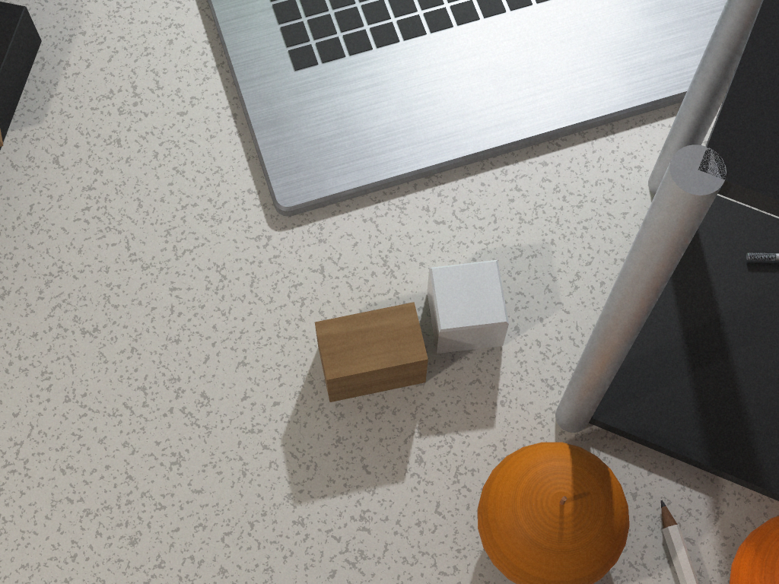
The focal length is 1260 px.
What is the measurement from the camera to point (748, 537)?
69.2 cm

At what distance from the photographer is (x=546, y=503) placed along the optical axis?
2.186 feet

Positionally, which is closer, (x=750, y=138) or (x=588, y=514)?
(x=750, y=138)

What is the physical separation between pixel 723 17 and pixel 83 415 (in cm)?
43.1

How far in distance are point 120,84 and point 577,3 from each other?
0.31 metres

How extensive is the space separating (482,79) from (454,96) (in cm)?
2.3

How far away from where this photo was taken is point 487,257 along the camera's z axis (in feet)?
2.63

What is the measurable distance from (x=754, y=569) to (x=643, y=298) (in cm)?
20.4

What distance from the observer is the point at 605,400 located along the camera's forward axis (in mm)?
755

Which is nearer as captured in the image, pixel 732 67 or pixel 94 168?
pixel 732 67

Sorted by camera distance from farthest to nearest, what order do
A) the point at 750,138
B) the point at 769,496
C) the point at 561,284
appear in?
the point at 561,284, the point at 769,496, the point at 750,138

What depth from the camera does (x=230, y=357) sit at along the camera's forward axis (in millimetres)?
776

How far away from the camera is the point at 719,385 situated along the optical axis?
2.491ft

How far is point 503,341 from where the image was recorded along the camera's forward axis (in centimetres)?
77.0

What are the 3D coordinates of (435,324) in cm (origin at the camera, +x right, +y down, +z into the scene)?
(2.8, 1.9, 75.7)

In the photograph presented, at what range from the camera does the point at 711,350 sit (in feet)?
2.52

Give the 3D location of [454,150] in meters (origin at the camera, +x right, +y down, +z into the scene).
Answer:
(0.042, -0.091, 0.816)

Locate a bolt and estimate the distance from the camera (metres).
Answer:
[762, 256], 0.783 metres
